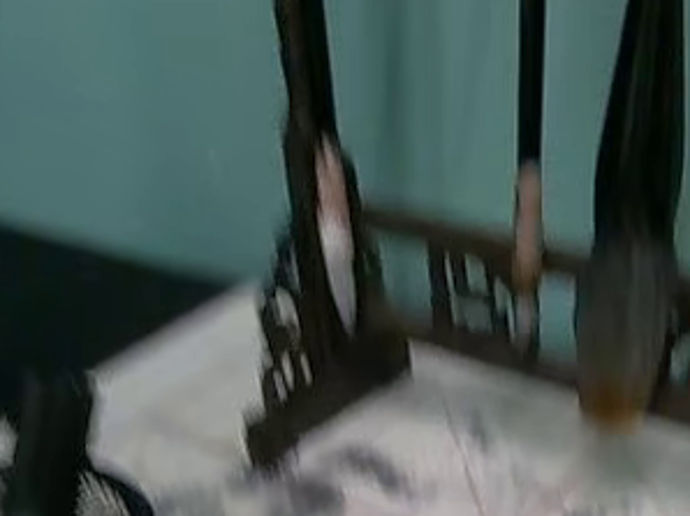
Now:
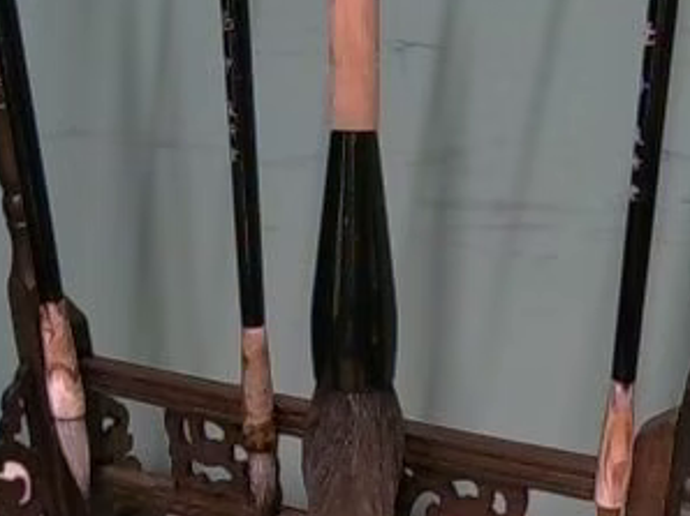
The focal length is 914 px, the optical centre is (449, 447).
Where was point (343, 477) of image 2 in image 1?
[619, 322]
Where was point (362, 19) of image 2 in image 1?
out of view
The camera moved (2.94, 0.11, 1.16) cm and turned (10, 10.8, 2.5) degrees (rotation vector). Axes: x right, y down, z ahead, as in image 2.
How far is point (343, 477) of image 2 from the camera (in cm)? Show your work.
Same point in image 1: (619, 322)
Lens distortion: small
With the camera's turn undone = (619, 322) rotated by (-10, -10.8, -2.5) degrees = (442, 480)
Parallax in x = 442 - 343 = 99 px
Pixels from centre = 442 - 449 = -7 px
Depth = (focal length * move right - pixels from centre * move ahead) / parallax = (914 * 2.94 - (-7) * 1.16) / 99 = (2687.16 - (-8.12)) / 99 = 2695.28 / 99 = 27.2 cm
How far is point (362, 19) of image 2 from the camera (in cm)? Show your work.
Same point in image 1: out of view, so can't triangulate
Estimated depth ~ 22.9 cm
